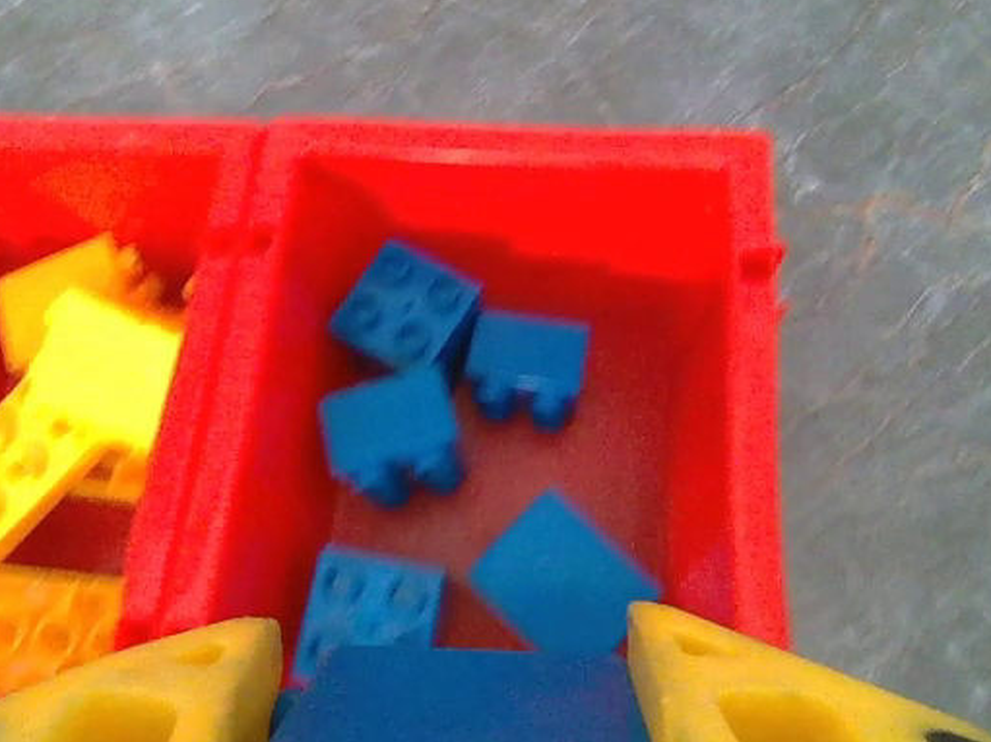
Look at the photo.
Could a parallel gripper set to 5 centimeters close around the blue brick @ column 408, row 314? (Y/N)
Y
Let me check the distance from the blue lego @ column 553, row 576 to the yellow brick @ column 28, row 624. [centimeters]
14.4 centimeters
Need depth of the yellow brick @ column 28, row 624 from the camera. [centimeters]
20.6 centimeters
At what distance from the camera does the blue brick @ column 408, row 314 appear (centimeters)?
20.7 centimeters
